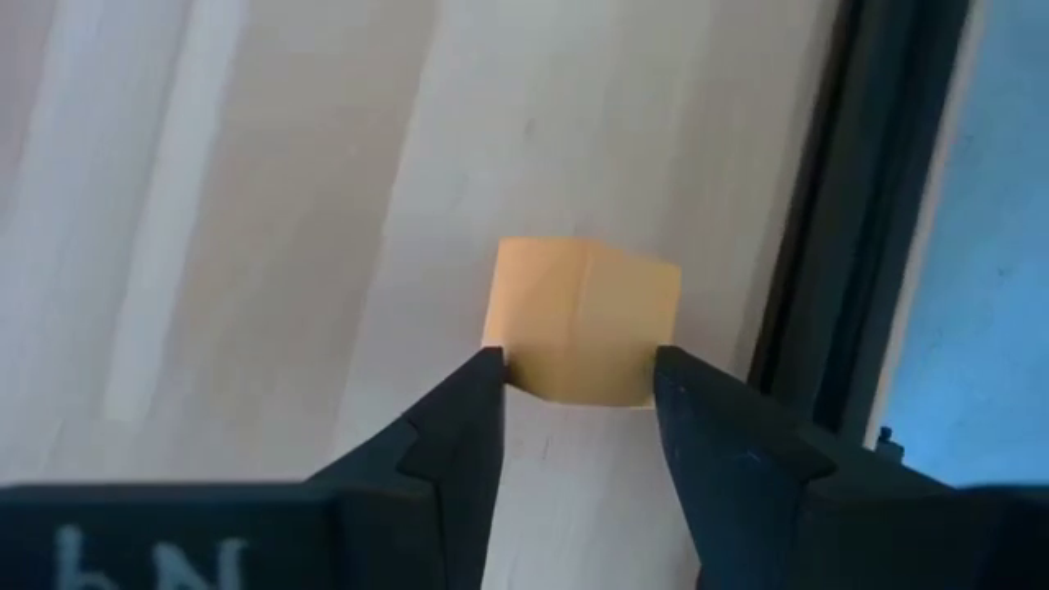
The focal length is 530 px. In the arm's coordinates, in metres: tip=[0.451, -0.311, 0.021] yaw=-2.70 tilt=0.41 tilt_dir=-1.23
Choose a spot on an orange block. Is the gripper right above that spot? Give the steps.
Orange block: at (584, 320)
Where the gripper would land: (572, 385)
Offset right in the image ≈ 0.001 m
Offset up in the image ≈ 0.013 m
Image right, in the arm's axes = (cos(yaw), sin(yaw)) = (cos(-2.70), sin(-2.70)) = (-0.904, -0.427)
Image up, in the arm's axes = (-sin(yaw), cos(yaw)) = (0.427, -0.904)
Move = offset right × image right + offset up × image up = 0.001 × (-0.904, -0.427) + 0.013 × (0.427, -0.904) = (0.005, -0.012) m
Target = tip + move = (0.451, -0.311) + (0.005, -0.012) = (0.456, -0.323) m
Distance to move = √(0.005² + (-0.012)²) = 0.013 m
Lined up (within 0.02 m)? 0.013 < 0.02, so yes
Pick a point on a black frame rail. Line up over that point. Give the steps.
Black frame rail: at (836, 213)
Where the gripper would land: (572, 385)
Offset right in the image ≈ 0.063 m
Offset up in the image ≈ 0.038 m
Image right, in the arm's axes = (cos(yaw), sin(yaw)) = (cos(-2.70), sin(-2.70)) = (-0.904, -0.427)
Image up, in the arm's axes = (-sin(yaw), cos(yaw)) = (0.427, -0.904)
Move = offset right × image right + offset up × image up = 0.063 × (-0.904, -0.427) + 0.038 × (0.427, -0.904) = (-0.041, -0.061) m
Target = tip + move = (0.451, -0.311) + (-0.041, -0.061) = (0.410, -0.372) m
Distance to move = √((-0.041)² + (-0.061)²) = 0.073 m
Lined up before moving (within 0.02 m)? 0.073 ≥ 0.02, so no
